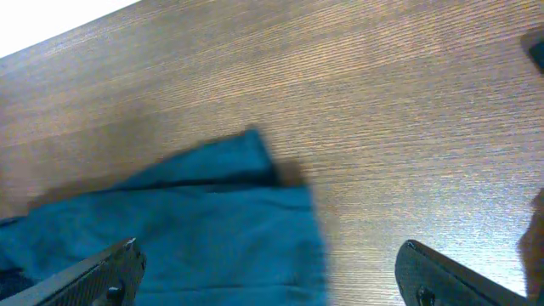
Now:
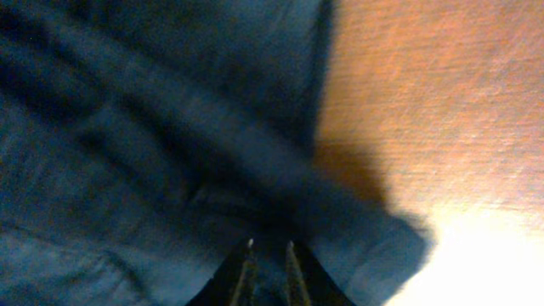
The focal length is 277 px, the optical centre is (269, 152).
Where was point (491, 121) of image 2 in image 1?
[344, 128]
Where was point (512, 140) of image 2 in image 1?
[351, 135]
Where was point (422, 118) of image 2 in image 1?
[321, 129]
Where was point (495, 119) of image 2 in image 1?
[345, 127]
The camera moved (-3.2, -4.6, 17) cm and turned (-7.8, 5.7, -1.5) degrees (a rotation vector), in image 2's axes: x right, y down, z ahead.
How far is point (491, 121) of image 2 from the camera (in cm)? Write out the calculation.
Match in image 1: (344, 128)
Lens distortion: small
Corrected for the turn = (344, 128) rotated by (7.8, -5.7, 1.5) degrees = (317, 92)
Disparity in x = 317 - 491 = -174 px
Pixels from centre = 317 - 269 = 48 px
Depth = (focal length * move right - pixels from centre * move ahead) / disparity = (277 * (-3.2) - 48 * 17) / (-174) = (-886.4 - 816) / (-174) = -1702.4 / (-174) = 9.8 cm
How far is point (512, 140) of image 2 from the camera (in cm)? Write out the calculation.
Match in image 1: (351, 135)
Lens distortion: small
Corrected for the turn = (351, 135) rotated by (7.8, -5.7, 1.5) degrees = (324, 99)
Disparity in x = 324 - 512 = -188 px
Pixels from centre = 324 - 269 = 55 px
Depth = (focal length * move right - pixels from centre * move ahead) / disparity = (277 * (-3.2) - 55 * 17) / (-188) = (-886.4 - 935) / (-188) = -1821.4 / (-188) = 9.7 cm
